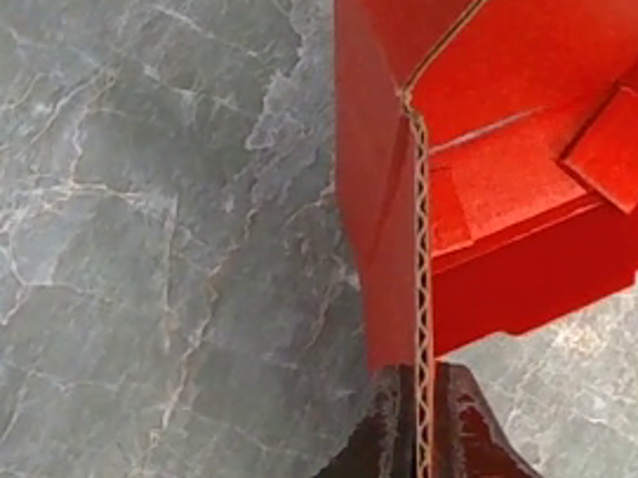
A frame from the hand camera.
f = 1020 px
**How far does the camera sit from the spot at pixel x=107, y=198? A rough figure will do. Say it as you would aloud.**
two hundred forty-six millimetres

**Camera distance of the spot at pixel x=333, y=314? A rough figure will do. Say it as you would aloud.**
two hundred forty-seven millimetres

**how much farther is the spot at pixel x=210, y=425 compared to the spot at pixel x=436, y=1
A rough figure will do. Say it as you would aloud.**
one hundred twenty millimetres

